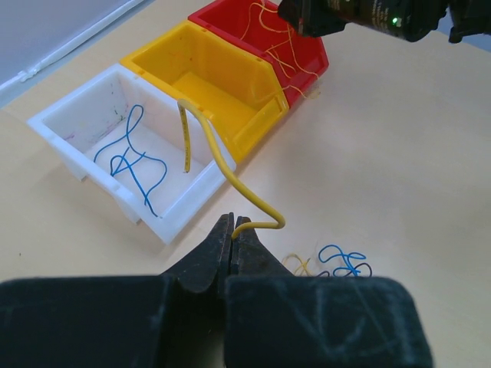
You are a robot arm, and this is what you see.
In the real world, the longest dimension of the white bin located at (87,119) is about 18 cm.
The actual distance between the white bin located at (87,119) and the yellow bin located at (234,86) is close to 19 cm.
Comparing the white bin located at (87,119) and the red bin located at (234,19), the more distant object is the red bin.
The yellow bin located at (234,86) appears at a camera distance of 42 cm.
